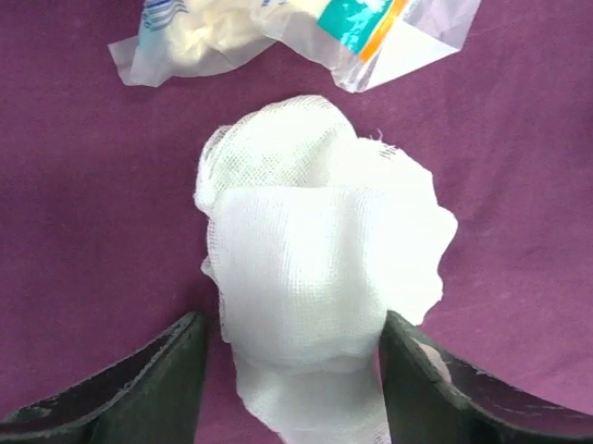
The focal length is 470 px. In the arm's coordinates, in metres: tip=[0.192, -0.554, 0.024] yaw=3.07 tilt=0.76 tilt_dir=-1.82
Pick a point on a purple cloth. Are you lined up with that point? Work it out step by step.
Purple cloth: pixel (19, 225)
Spot straight below the gripper: (290, 321)
Offset right in the image ≈ -0.077 m
Offset up in the image ≈ 0.032 m
Image right, in the arm's axes = (cos(yaw), sin(yaw)) = (cos(3.07), sin(3.07)) = (-0.997, 0.072)
Image up, in the arm's axes = (-sin(yaw), cos(yaw)) = (-0.072, -0.997)
Move = offset right · image right + offset up · image up = -0.077 · (-0.997, 0.072) + 0.032 · (-0.072, -0.997) = (0.074, -0.037) m
New position = tip + move = (0.192, -0.554) + (0.074, -0.037) = (0.266, -0.591) m
Distance to move = √(0.074² + (-0.037)²) = 0.083 m
Lined up (within 0.02 m)? 0.083 ≥ 0.02, so no
